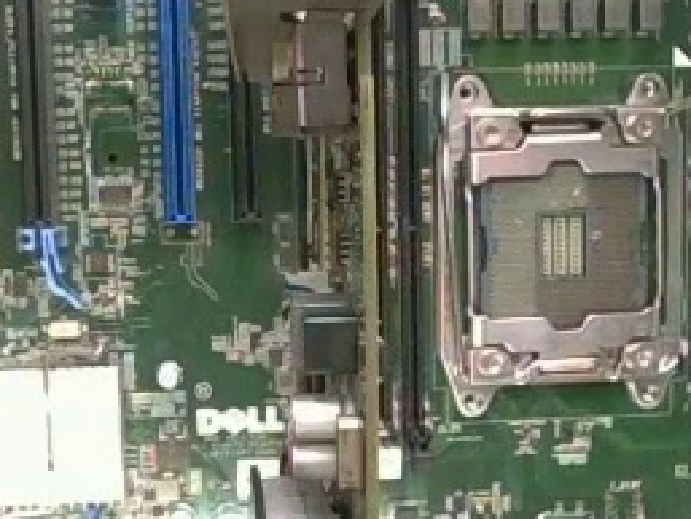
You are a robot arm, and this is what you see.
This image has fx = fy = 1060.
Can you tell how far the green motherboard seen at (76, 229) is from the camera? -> Roughly 0.311 meters.
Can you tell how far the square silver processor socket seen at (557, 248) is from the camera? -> Roughly 0.329 meters.
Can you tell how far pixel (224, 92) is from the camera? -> Roughly 0.315 meters.
